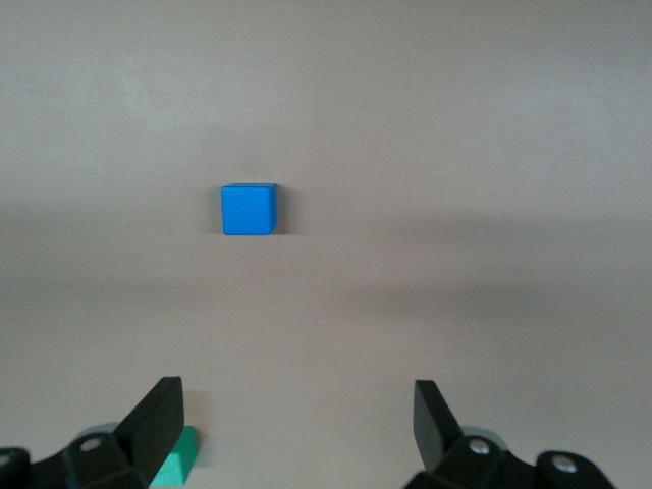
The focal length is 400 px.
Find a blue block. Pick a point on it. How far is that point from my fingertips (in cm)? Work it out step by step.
Where the fingertips would meet: at (302, 389), depth ≈ 16.4 cm
Blue block: at (248, 203), depth ≈ 39.4 cm
Ahead = object depth - fingertip depth = 39.4 - 16.4 = 23.0 cm
Right of the fingertips ≈ -7.0 cm
Down from the fingertips ≈ -10.3 cm
Distance = sqrt(ahead^2 + right^2 + down^2) = sqrt(23.0^2 + (-7.0)^2 + (-10.3)^2) = 26.2 cm
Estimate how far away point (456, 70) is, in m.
0.407
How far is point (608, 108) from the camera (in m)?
0.414
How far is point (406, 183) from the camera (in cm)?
43.6
